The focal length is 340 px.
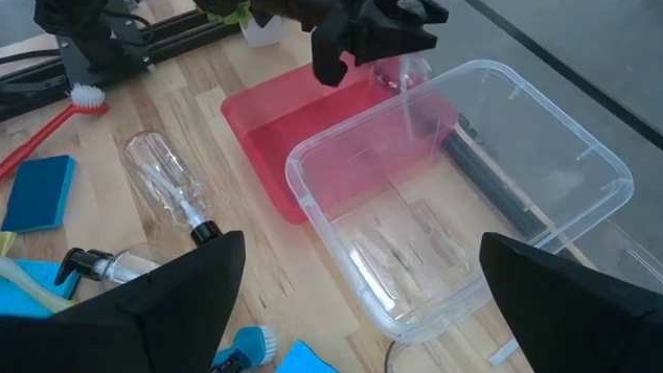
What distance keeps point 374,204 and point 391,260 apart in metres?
0.077

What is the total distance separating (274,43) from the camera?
59.1cm

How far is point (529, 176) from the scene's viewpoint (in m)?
0.407

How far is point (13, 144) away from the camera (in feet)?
1.639

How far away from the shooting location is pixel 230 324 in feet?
1.228

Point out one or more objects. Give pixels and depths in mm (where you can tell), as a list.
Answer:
- bin (469, 207): 443 mm
- small clear bottle (399, 74)

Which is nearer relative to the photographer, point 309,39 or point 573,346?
point 573,346

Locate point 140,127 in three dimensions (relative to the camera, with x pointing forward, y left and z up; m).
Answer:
(0.513, 0.290, 0.089)

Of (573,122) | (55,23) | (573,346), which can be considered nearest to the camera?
(573,346)

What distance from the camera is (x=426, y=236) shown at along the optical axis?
42.5 cm

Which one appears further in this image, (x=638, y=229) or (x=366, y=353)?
(x=638, y=229)

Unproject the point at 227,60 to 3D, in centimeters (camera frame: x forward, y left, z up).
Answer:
(57.8, 17.8, 21.6)

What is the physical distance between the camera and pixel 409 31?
0.341 meters

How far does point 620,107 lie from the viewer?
1.570m

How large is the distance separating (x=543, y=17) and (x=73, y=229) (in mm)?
2404

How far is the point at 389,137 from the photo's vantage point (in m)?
0.383

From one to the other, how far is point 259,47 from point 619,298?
615 mm

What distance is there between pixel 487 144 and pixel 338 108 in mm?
218
